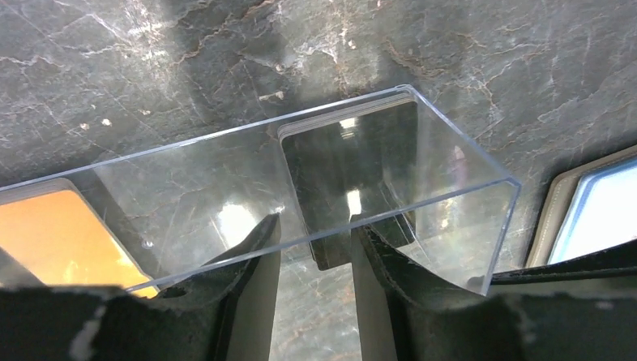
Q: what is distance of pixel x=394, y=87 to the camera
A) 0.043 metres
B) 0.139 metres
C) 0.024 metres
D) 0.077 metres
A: B
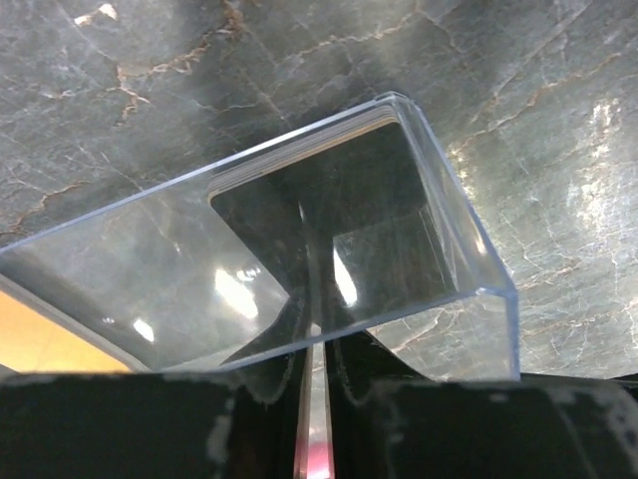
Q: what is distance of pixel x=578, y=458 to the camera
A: 0.030 metres.
